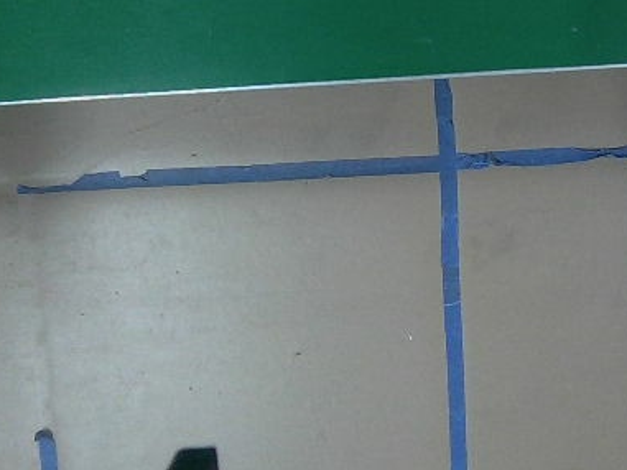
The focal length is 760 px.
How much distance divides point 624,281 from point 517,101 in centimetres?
12.5

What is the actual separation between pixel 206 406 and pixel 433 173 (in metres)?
0.194

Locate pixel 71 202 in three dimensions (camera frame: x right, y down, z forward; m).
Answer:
(-0.139, -0.019, 0.458)

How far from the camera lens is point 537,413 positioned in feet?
1.496

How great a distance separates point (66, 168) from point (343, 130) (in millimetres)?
161

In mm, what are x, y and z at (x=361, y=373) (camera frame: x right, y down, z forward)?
(29, 83, 461)

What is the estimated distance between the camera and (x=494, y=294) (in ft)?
1.463

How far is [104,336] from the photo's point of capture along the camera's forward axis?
47.0 cm

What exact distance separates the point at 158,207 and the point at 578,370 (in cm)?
26.6

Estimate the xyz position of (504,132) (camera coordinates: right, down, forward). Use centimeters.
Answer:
(11.0, -5.9, 42.9)

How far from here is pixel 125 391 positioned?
47.4 cm

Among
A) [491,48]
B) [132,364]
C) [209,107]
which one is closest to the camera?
[491,48]

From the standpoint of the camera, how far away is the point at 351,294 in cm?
45.3

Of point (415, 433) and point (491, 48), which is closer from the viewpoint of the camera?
point (491, 48)

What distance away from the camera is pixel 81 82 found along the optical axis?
14.80 inches

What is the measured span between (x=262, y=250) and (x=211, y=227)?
0.032 meters

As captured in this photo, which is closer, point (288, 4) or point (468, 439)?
point (288, 4)

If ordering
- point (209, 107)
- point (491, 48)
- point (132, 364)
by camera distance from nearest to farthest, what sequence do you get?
point (491, 48) → point (209, 107) → point (132, 364)

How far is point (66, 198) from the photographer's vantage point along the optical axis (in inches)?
18.01

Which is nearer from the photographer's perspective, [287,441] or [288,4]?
[288,4]

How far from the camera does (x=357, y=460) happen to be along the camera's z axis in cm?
47.0

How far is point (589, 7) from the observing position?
34.5 cm

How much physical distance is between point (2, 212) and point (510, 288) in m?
0.299
